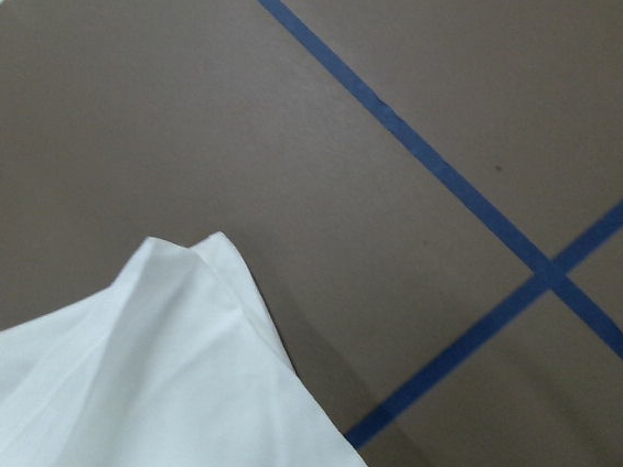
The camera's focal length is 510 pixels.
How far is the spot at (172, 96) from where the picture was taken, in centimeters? 32.7 cm.
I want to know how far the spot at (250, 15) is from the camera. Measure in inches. 12.9 in.
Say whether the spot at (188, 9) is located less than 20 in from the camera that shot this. Yes.
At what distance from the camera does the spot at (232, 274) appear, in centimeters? 28.3 cm.
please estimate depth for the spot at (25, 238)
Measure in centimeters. 32.7 cm.
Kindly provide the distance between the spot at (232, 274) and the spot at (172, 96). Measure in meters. 0.128 m.
